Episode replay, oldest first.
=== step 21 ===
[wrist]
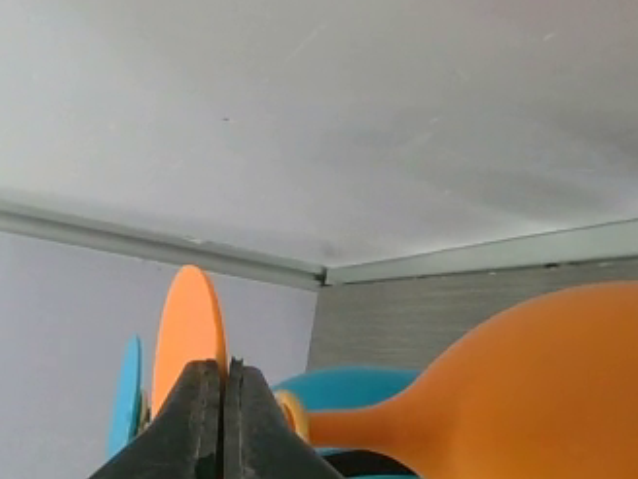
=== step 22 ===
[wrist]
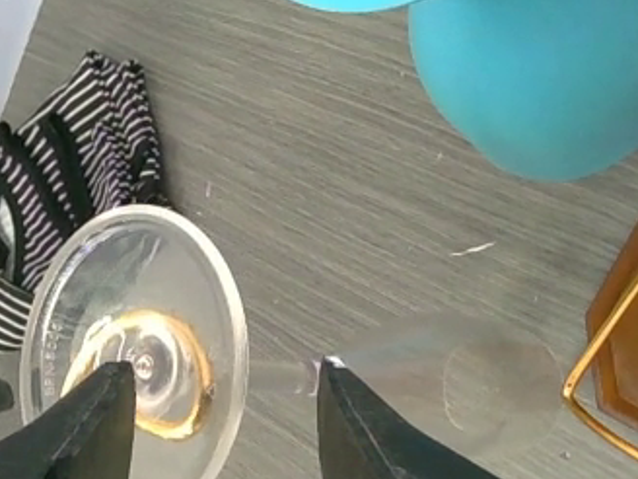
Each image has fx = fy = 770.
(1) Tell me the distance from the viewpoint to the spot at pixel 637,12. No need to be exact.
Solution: About 0.22 m.
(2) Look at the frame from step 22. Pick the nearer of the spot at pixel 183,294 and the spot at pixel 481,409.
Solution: The spot at pixel 183,294.
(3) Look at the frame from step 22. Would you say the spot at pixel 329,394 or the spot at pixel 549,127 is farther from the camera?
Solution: The spot at pixel 549,127.
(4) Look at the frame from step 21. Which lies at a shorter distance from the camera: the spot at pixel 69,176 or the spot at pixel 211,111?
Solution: The spot at pixel 211,111.
